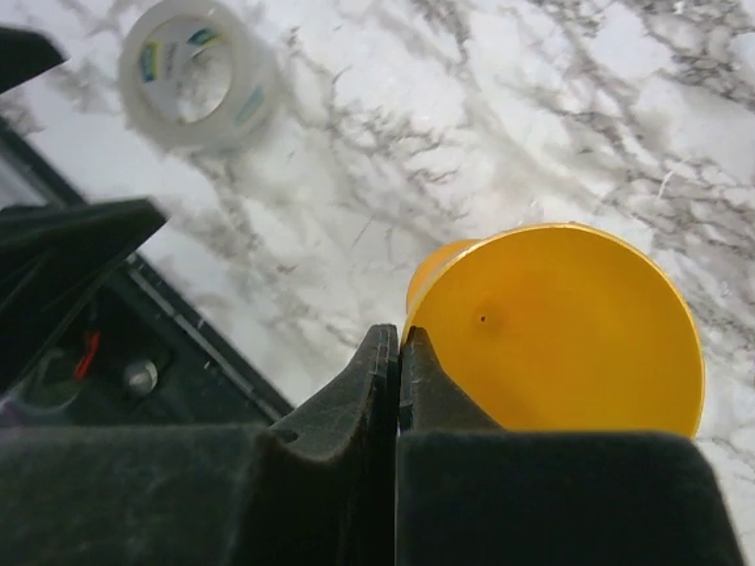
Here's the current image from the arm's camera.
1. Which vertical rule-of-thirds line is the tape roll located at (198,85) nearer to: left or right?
left
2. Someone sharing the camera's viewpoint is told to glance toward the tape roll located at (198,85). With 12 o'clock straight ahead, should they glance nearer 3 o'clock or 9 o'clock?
9 o'clock
